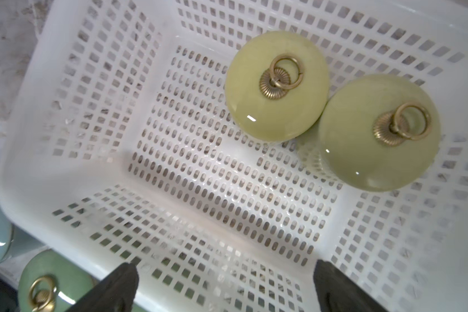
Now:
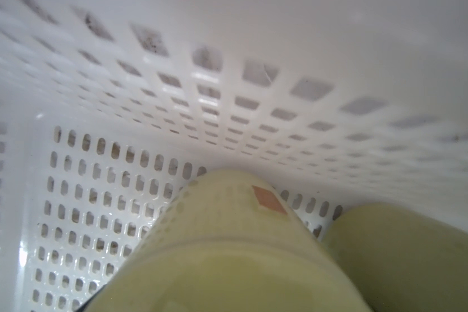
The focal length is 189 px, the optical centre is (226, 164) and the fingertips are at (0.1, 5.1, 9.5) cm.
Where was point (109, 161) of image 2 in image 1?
[200, 65]
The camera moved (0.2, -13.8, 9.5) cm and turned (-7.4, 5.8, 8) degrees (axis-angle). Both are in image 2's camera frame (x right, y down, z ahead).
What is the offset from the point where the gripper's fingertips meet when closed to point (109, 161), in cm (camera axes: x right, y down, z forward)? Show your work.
Same point in image 1: (200, 65)
Lens distortion: small, but non-square pixels can throw off triangulation
Estimated depth ≈ 12.3 cm
Right of the camera = (x − centre x) × depth / focal length = (109 − 226) × 12.3 / 189 = -7.6 cm
Down from the camera = (y − centre y) × depth / focal length = (161 − 164) × 12.3 / 189 = -0.2 cm
Offset = (right, down, depth) − fingertips = (-7.6, -0.2, 12.3) − (0.1, 5.1, 9.5) = (-7.7, -5.3, 2.8) cm
Would the fingertips close on that exact spot? no
